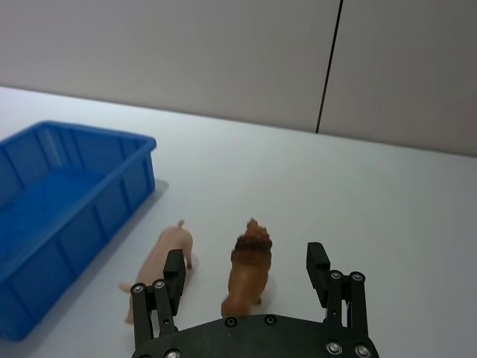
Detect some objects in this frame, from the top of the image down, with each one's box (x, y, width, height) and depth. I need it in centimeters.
1. blue plastic bin: [0, 122, 156, 218], 38.6 cm
2. brown toy lion: [221, 219, 51, 98], 23.1 cm
3. pink toy pig: [119, 220, 74, 104], 26.6 cm

